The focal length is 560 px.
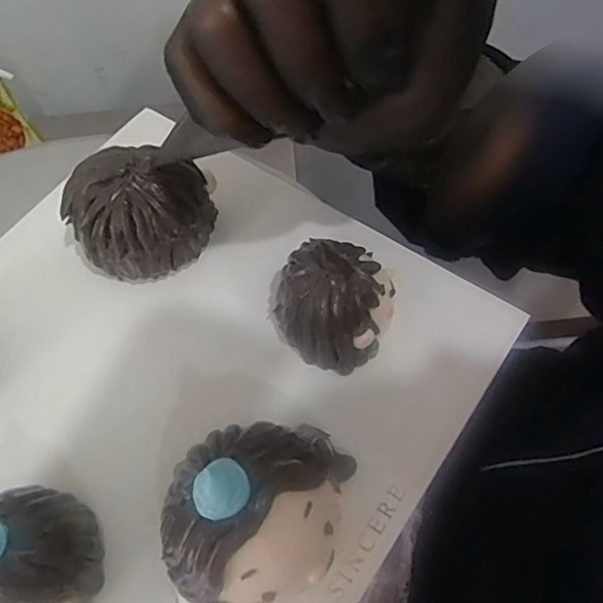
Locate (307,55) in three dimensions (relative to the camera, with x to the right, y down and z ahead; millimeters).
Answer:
(2, -64, 144)

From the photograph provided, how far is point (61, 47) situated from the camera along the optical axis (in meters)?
0.476

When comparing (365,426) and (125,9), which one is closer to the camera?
(365,426)

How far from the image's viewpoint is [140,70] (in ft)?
1.644

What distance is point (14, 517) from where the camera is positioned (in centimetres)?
17.4

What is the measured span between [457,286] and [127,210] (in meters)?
0.137

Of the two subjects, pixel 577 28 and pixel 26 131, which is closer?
pixel 26 131

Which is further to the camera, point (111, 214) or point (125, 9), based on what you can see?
point (125, 9)

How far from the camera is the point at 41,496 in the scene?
0.608ft

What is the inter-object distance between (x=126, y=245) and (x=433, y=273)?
12.7cm

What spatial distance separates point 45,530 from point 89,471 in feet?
0.110

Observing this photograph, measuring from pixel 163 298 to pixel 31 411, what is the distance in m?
0.069

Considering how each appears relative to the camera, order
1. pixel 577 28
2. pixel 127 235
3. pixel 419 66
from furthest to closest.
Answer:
pixel 577 28, pixel 127 235, pixel 419 66

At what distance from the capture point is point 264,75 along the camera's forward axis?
0.491 ft

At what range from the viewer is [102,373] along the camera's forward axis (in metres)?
0.230

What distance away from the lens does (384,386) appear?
21.8 centimetres

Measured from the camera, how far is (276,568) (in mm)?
162

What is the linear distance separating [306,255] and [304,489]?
0.083m

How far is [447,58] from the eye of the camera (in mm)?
165

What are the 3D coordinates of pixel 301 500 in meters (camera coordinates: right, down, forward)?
(0.000, 0.060, 0.167)

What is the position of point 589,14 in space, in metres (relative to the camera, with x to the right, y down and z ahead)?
(0.332, -0.331, 0.643)

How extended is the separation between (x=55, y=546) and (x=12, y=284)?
123mm

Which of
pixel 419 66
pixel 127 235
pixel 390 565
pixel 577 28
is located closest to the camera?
pixel 419 66
